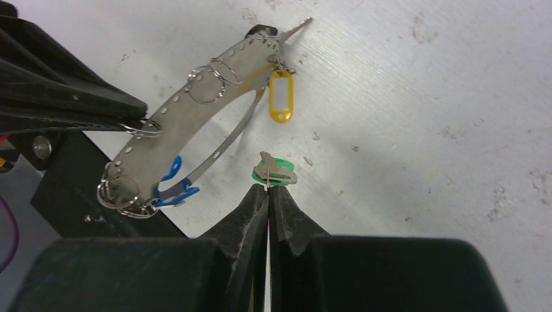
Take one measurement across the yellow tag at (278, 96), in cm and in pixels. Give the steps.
Real span ~ 2.1 cm
Edge pixels: (270, 96), (292, 96)
Span in pixels = 292 - 270 = 22 px
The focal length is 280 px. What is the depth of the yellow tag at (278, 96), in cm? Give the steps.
Depth = focal length * real span / span in pixels = 280 * 2.1 / 22 = 26.7 cm
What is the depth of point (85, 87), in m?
0.14
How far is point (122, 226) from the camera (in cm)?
33.9
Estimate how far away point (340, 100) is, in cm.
25.4
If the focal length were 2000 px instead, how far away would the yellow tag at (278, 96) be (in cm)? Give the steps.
Depth = focal length * real span / span in pixels = 2000 * 2.1 / 22 = 190.9 cm
